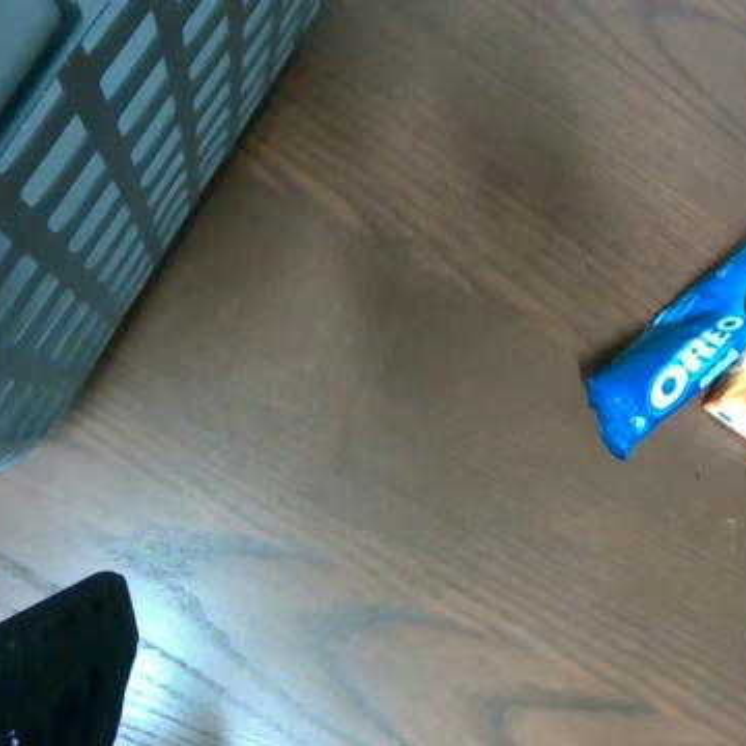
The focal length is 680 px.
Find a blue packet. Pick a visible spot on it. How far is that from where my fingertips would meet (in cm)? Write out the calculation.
Where the fingertips would meet: pixel (443, 612), depth ≈ 9.5 cm
Blue packet: pixel (701, 334), depth ≈ 41.1 cm
Forward = object depth - fingertip depth = 41.1 - 9.5 = 31.6 cm
Right of the fingertips ≈ 15.5 cm
Down from the fingertips ≈ -5.8 cm
Total distance = sqrt(forward^2 + right^2 + down^2) = sqrt(31.6^2 + 15.5^2 + (-5.8)^2) = 35.7 cm
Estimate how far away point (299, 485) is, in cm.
38.0
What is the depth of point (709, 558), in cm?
43.4
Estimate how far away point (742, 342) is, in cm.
41.5
